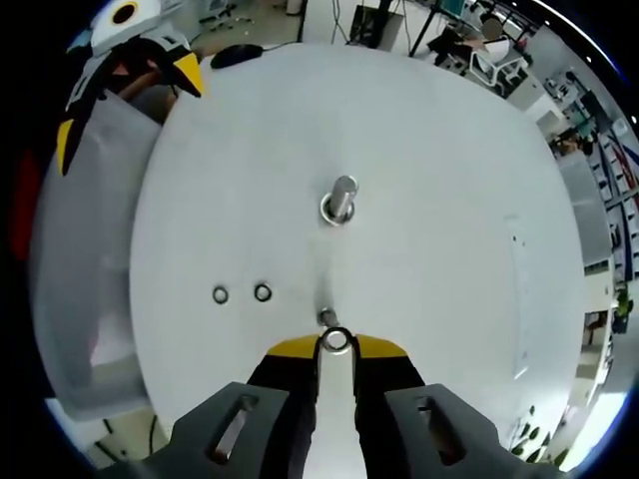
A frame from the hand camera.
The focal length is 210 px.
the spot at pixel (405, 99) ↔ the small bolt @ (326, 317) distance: 37.0 cm
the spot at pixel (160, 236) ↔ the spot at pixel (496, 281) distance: 45.8 cm
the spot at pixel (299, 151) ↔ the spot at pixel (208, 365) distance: 27.0 cm
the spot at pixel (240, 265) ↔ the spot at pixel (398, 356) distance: 17.3 cm
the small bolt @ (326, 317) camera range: 19.7 cm
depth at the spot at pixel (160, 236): 19.7 cm
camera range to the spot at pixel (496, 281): 23.6 cm
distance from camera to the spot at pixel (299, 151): 24.0 cm
